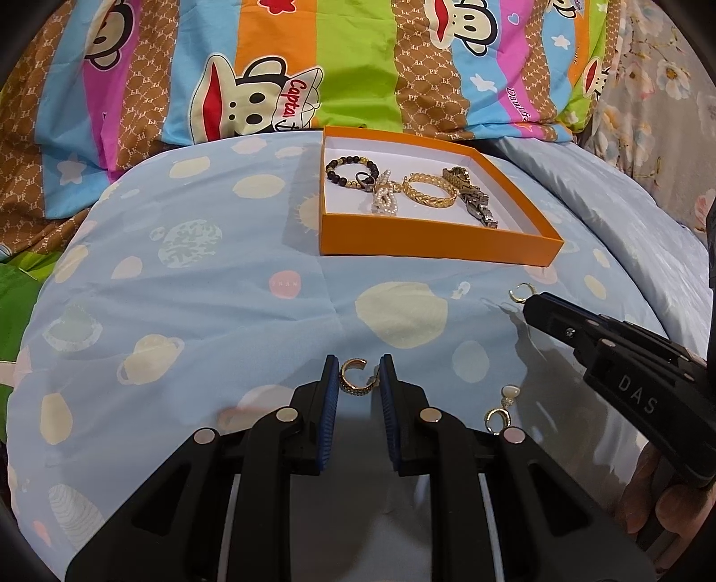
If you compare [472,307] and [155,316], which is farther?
[472,307]

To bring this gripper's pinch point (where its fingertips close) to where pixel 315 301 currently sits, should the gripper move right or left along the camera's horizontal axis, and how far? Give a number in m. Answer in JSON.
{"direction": "left", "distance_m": 0.024}

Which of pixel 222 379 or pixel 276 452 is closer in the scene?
pixel 276 452

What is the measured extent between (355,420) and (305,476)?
0.035 meters

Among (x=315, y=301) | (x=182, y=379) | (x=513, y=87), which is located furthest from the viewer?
(x=513, y=87)

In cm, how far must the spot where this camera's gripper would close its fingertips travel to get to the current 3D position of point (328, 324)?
2.9

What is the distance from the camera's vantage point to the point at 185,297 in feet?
0.479

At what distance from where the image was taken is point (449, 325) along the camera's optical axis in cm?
15.7

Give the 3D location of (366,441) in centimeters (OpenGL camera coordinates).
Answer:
(0.4, -6.8, -11.1)

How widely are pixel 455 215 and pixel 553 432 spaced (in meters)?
0.204

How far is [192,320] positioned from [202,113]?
362mm

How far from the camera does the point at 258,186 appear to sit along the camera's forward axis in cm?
23.3

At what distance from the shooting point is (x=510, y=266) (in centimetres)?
20.5

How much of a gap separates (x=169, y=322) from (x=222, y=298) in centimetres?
3.6

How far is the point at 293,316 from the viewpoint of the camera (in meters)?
0.149

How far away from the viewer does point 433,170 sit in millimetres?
311

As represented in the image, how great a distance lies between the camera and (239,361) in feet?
0.416

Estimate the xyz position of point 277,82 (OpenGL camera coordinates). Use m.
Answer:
(-0.127, 0.329, -0.330)

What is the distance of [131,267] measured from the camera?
0.502ft

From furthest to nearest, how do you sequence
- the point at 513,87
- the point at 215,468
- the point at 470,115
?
the point at 513,87, the point at 470,115, the point at 215,468

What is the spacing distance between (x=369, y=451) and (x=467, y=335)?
0.088 metres

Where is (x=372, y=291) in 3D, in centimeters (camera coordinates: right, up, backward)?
(0.9, -0.1, -16.8)

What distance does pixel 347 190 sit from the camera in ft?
0.802

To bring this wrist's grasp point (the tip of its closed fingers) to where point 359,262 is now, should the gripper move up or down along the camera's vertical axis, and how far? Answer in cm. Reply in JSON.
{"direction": "up", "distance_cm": 5.3}

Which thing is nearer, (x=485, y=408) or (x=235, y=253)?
(x=485, y=408)

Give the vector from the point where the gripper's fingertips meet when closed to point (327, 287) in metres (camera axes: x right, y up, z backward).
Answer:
(-0.018, 0.037, -0.035)

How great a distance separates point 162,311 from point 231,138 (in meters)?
0.303
